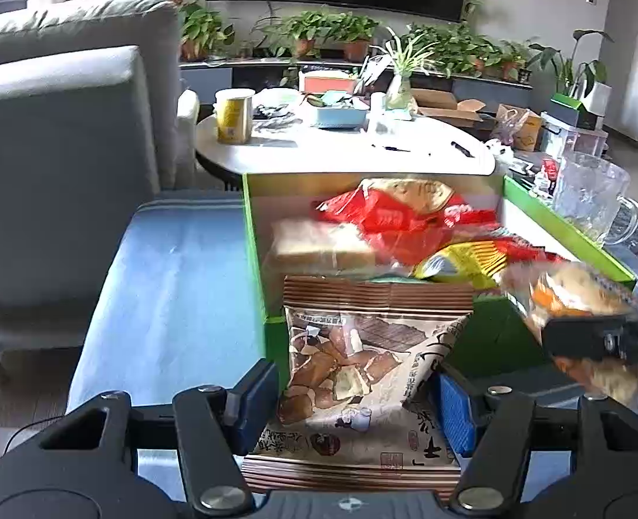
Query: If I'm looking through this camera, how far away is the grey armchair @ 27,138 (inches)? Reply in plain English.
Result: Around 16.5 inches.
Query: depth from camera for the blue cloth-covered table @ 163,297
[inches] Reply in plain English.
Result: Estimated at 13.0 inches.
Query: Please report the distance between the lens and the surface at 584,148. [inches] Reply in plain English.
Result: I'd estimate 97.3 inches.
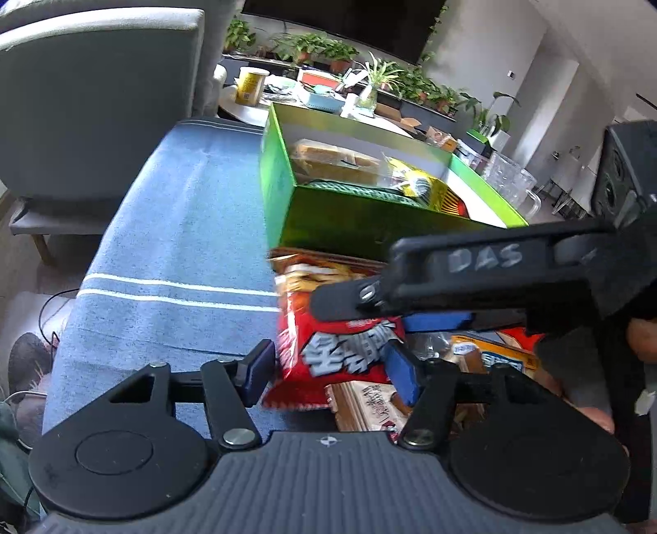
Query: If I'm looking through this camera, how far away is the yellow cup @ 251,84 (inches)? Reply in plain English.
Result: Around 29.9 inches.
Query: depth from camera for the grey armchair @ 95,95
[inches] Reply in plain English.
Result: Estimated at 12.6 inches.
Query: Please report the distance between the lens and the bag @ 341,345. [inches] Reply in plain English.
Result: I'd estimate 5.8 inches.
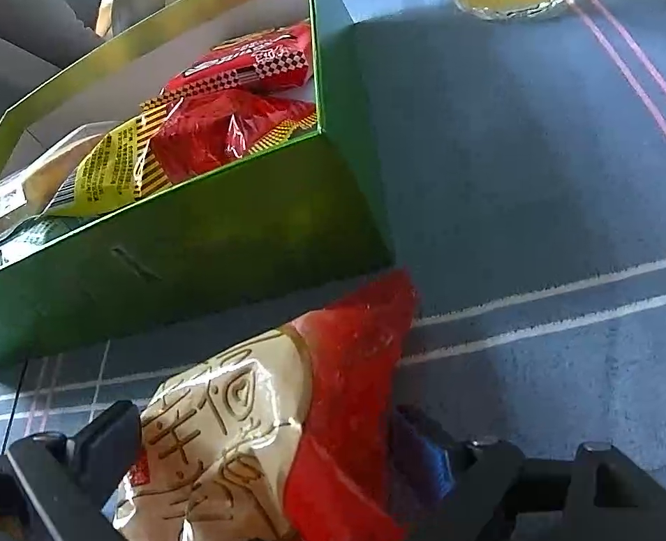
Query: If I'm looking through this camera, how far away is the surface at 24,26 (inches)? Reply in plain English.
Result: Around 20.4 inches.
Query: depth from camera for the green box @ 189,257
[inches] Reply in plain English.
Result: Estimated at 7.4 inches.
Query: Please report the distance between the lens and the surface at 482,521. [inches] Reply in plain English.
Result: I'd estimate 2.6 inches.
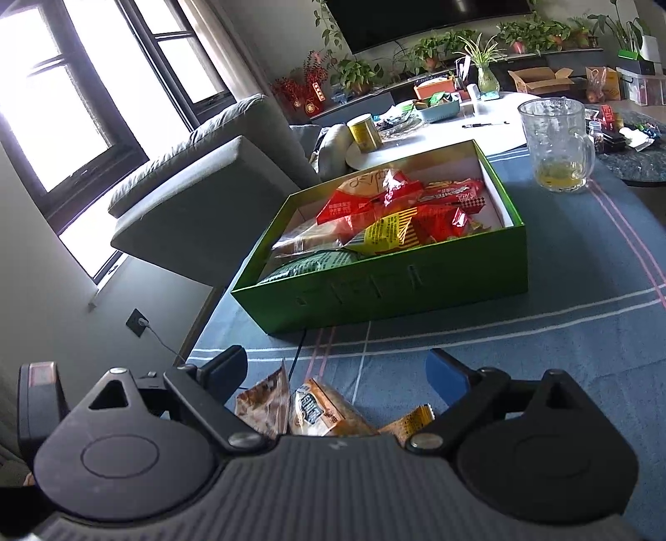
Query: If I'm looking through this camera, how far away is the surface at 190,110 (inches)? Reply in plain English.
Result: Around 63.3 inches.
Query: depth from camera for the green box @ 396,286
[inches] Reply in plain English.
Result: Estimated at 9.8 inches.
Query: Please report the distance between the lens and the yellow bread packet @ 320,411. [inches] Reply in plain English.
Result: I'd estimate 7.2 inches.
